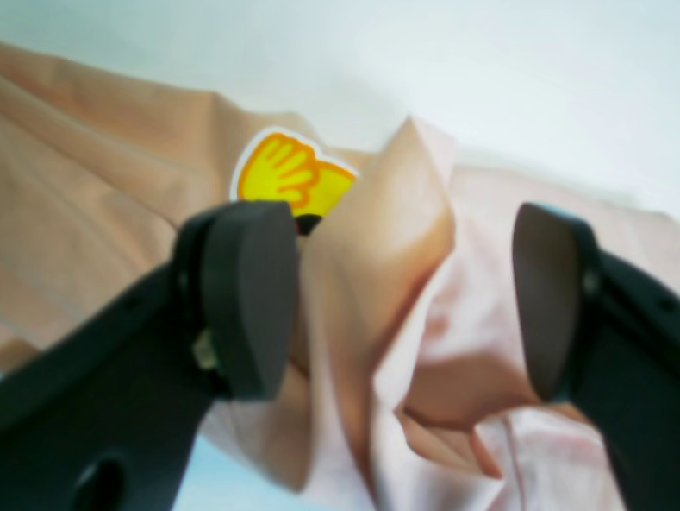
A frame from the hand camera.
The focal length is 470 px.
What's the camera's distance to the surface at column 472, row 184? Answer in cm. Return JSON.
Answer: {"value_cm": 20.5}
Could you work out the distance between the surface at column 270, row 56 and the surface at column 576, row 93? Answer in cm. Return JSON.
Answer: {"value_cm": 14.2}
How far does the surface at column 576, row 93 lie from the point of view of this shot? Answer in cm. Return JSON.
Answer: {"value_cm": 21.0}
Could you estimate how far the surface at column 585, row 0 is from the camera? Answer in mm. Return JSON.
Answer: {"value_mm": 211}
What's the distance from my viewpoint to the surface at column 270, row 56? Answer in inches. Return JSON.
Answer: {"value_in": 8.6}
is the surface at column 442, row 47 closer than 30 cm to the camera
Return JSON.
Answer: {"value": true}
